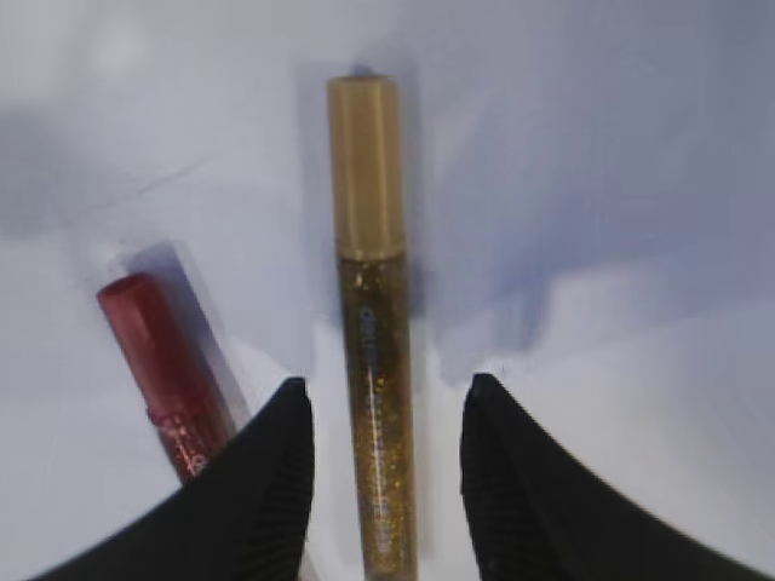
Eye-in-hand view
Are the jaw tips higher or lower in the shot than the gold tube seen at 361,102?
Lower.

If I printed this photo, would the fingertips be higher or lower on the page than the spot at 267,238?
Lower.

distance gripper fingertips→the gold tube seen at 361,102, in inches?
2.3in.

